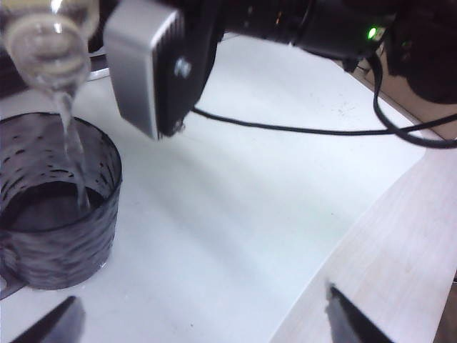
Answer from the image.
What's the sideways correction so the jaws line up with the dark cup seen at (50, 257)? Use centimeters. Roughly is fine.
left: 10 centimeters
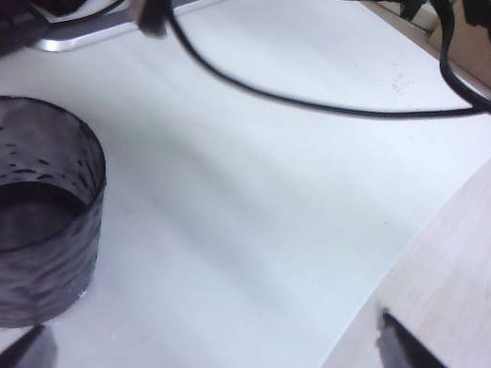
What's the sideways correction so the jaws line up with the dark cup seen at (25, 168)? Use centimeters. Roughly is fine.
left: 12 centimeters
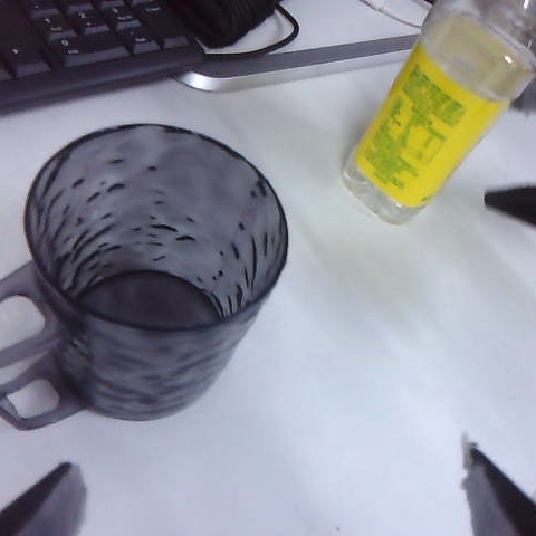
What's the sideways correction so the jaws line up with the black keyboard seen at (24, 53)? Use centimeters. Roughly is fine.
left: 14 centimeters
